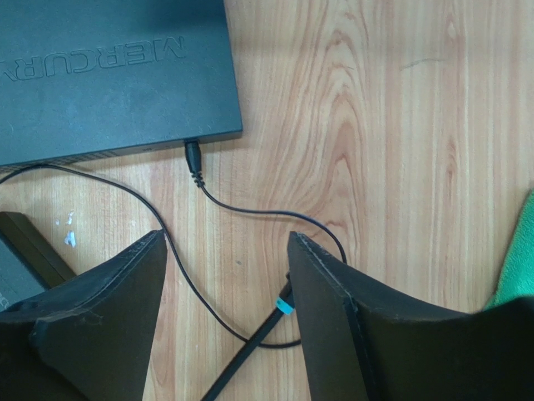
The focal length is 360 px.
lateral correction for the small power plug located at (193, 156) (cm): left 1.9
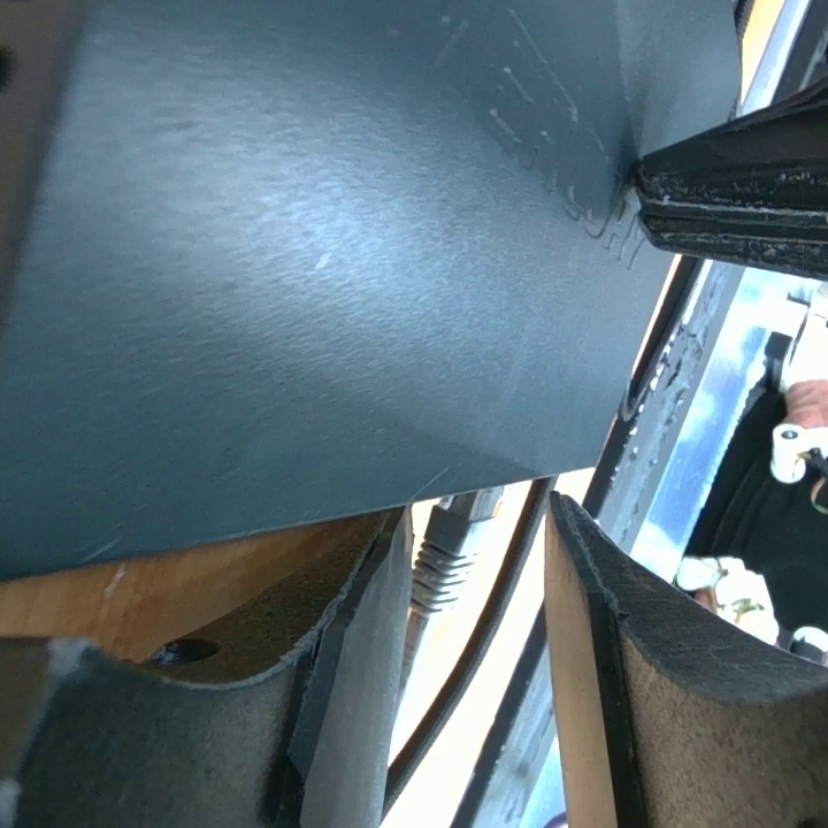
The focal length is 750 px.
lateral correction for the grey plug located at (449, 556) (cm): left 0.5
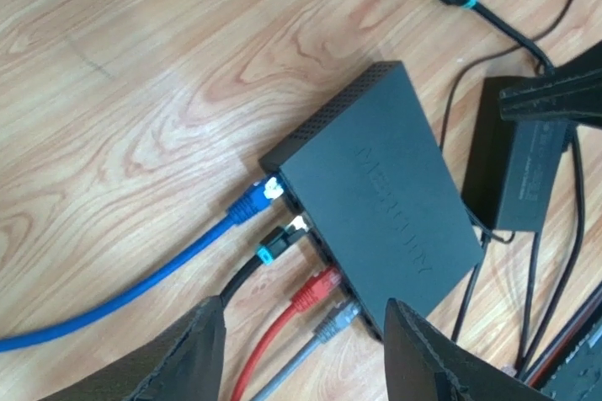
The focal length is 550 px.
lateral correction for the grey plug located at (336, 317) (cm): right 1.9
